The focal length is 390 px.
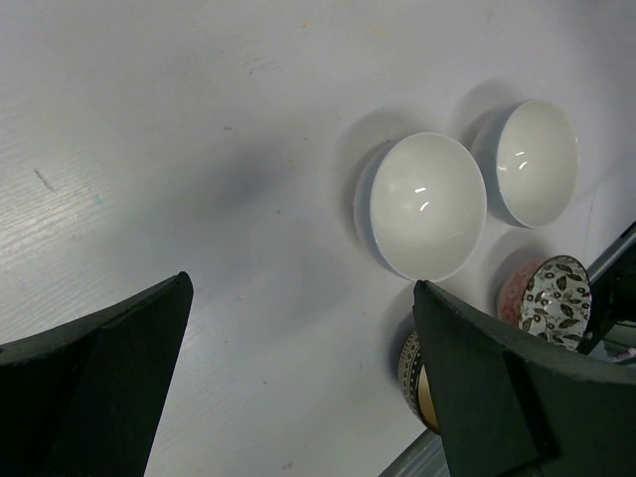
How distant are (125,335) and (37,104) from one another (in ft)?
0.716

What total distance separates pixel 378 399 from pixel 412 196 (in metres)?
0.199

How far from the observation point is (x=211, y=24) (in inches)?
11.05

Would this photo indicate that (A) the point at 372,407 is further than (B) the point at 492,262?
No

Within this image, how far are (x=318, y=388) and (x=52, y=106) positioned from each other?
29.3 cm

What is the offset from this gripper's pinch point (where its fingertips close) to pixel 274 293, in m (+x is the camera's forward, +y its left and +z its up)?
(0.171, 0.028, -0.026)

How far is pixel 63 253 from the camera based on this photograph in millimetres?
254

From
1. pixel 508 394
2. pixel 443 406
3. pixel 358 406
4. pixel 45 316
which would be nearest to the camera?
pixel 508 394

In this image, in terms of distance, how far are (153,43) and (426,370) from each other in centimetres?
27.0

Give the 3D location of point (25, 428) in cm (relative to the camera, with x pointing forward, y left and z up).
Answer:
(6.7, 5.1, -3.3)

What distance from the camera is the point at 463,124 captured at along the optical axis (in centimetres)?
39.3

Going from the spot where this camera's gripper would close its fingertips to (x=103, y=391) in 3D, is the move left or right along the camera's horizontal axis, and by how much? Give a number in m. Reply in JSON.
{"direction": "left", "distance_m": 0.044}

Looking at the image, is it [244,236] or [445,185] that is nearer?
[244,236]

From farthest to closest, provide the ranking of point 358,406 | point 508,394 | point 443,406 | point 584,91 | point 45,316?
1. point 584,91
2. point 358,406
3. point 45,316
4. point 443,406
5. point 508,394

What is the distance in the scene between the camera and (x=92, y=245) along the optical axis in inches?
10.27

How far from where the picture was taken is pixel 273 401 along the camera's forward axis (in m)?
0.329

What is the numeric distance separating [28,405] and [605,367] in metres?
0.104

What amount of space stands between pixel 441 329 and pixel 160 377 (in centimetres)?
8.9

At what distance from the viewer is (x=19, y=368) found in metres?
0.065

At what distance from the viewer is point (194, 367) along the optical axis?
11.70 inches

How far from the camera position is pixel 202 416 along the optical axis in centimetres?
30.3

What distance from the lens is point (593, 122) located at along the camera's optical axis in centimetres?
48.6

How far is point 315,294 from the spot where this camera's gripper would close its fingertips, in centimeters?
19.0

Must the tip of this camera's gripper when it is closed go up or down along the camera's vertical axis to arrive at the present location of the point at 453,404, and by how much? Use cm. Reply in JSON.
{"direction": "down", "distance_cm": 2.7}

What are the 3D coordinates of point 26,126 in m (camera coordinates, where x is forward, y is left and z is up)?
(0.240, 0.181, 0.071)

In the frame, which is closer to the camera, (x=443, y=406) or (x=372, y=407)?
(x=443, y=406)

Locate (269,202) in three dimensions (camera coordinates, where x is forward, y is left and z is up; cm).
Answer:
(31.2, 3.7, 3.1)
